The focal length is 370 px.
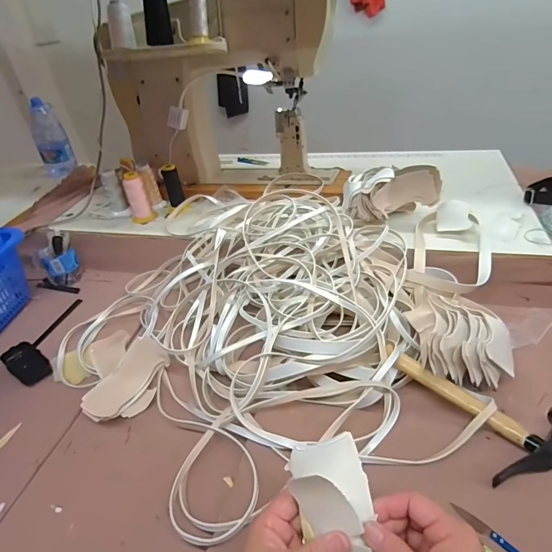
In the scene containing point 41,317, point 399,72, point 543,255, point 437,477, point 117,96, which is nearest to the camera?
point 437,477

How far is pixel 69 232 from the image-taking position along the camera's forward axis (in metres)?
0.885

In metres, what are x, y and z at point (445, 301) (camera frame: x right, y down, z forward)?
(0.269, 0.040, 0.588)

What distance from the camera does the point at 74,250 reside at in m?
0.894

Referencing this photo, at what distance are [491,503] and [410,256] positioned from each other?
0.407m

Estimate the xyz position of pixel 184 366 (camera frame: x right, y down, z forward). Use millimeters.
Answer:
(-163, 161, 670)

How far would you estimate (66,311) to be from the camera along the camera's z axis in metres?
0.833

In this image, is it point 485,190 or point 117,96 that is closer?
point 485,190

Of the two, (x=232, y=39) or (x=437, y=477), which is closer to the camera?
(x=437, y=477)

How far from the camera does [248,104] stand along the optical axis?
211.2 centimetres

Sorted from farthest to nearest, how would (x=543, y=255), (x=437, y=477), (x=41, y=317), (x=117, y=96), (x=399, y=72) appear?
1. (x=399, y=72)
2. (x=117, y=96)
3. (x=41, y=317)
4. (x=543, y=255)
5. (x=437, y=477)

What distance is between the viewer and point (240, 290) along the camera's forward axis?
0.714 meters

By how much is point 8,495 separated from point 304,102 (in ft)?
6.307

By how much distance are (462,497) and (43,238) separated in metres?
1.004

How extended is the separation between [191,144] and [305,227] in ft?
1.424

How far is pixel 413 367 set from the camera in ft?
1.770

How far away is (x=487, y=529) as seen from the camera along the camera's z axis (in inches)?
15.89

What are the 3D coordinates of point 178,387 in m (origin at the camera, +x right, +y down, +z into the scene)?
(-0.166, 0.190, 0.645)

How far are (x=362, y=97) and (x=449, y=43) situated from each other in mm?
435

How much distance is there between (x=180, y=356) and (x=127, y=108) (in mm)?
678

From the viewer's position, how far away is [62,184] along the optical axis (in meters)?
1.223

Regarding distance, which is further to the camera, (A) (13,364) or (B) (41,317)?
(B) (41,317)

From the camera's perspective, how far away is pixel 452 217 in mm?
733
